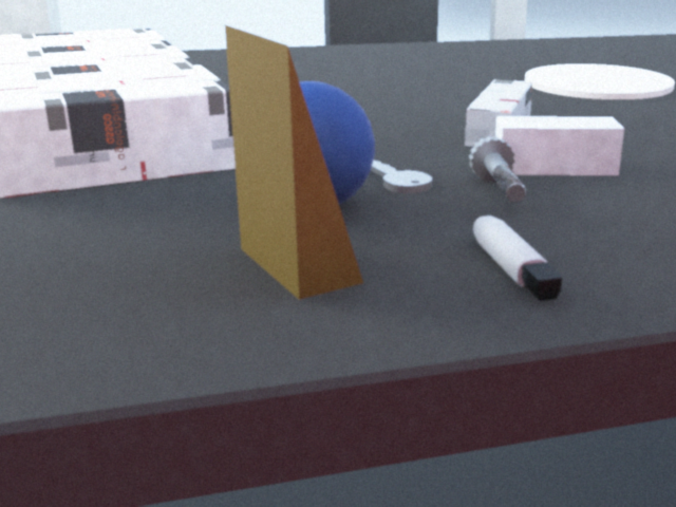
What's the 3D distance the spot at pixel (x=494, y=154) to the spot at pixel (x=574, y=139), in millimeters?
Roughly 39 mm
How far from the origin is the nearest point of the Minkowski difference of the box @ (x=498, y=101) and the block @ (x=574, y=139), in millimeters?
Roughly 17 mm
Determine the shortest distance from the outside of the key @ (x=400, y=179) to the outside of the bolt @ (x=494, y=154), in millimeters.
Roughly 18 mm
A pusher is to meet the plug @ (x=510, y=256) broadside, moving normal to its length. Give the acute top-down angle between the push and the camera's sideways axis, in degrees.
Roughly 11 deg
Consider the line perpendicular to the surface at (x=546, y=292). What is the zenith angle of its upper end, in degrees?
Roughly 90 deg
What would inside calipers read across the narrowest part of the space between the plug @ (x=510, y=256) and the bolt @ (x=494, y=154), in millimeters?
Roughly 24 mm
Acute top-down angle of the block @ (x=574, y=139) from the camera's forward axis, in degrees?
Roughly 86 deg
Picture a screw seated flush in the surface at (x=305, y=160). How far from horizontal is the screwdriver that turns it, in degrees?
Roughly 0 deg
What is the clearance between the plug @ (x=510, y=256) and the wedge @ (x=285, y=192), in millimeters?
Roughly 45 mm
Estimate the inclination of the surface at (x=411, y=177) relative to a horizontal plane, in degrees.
Roughly 2 deg
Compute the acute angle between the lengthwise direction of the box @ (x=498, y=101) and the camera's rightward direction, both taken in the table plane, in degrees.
Roughly 70 deg
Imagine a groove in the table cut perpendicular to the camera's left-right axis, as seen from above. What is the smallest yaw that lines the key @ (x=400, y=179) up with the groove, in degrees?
Roughly 27 deg
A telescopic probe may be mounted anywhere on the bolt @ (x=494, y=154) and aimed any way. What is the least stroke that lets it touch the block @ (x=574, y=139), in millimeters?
Roughly 5 mm
